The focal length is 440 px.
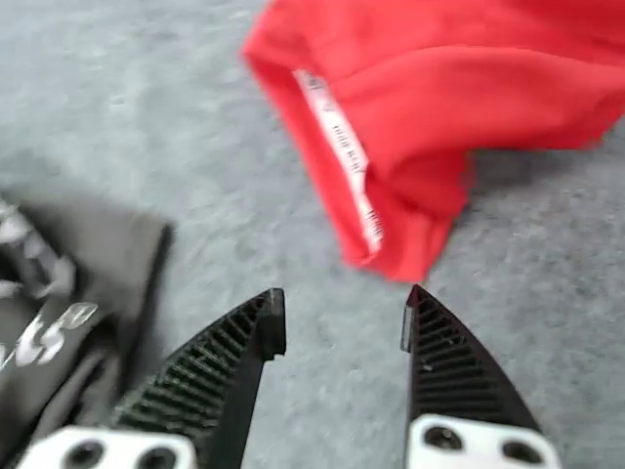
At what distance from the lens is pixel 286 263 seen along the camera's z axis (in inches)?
9.17

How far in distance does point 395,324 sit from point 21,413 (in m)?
0.173

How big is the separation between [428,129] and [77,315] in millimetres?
178

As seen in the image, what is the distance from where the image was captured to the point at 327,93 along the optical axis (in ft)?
0.768

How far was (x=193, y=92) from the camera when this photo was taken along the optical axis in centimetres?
24.1

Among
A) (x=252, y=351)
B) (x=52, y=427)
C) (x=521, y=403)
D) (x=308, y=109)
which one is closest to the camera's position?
(x=521, y=403)

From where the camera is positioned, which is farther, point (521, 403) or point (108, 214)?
point (108, 214)

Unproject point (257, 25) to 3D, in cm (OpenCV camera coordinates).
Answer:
(-2.3, -10.7, 23.5)

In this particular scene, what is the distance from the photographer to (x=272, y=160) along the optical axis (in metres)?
0.236

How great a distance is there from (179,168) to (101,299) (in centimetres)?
7.8

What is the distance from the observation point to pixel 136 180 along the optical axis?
24.1cm

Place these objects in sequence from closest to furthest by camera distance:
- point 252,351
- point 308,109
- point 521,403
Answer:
1. point 521,403
2. point 252,351
3. point 308,109

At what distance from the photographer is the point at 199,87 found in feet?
0.791

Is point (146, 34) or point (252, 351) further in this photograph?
point (146, 34)

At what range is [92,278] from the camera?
229 millimetres

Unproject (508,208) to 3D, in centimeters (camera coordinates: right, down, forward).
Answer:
(10.5, -1.1, 22.6)

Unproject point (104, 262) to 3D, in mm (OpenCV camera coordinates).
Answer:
(-101, 17, 228)

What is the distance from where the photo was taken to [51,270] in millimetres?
216

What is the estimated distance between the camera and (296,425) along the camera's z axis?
22.9 cm

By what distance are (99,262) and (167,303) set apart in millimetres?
40

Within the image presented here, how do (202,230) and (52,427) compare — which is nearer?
(52,427)

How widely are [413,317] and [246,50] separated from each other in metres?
0.178

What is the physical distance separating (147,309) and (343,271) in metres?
0.105
